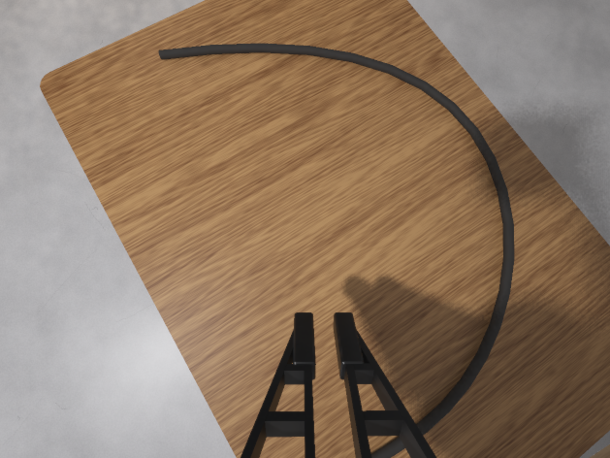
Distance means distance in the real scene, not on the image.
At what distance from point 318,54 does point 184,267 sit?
0.588 ft

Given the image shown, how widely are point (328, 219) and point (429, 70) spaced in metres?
0.142

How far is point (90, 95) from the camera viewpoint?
0.638 feet

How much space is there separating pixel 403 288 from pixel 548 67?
21.2cm

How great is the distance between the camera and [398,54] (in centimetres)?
21.1

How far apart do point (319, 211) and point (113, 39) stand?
20.2 cm

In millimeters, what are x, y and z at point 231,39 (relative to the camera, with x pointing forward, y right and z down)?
(208, -56, -143)

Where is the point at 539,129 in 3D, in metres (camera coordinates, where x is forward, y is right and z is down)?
(0.205, 0.175, -0.074)

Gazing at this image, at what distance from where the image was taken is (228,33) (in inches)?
8.21

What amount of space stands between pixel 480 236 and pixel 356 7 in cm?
20.0

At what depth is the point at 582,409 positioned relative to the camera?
0.168 metres

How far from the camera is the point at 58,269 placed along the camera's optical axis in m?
0.172

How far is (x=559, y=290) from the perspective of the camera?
181 millimetres

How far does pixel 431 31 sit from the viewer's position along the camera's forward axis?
0.216 meters

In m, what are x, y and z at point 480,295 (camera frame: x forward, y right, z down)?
(0.178, 0.114, 0.043)

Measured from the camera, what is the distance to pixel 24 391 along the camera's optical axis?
0.159m

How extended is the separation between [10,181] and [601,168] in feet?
1.356

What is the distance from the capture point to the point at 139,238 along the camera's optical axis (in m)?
0.177
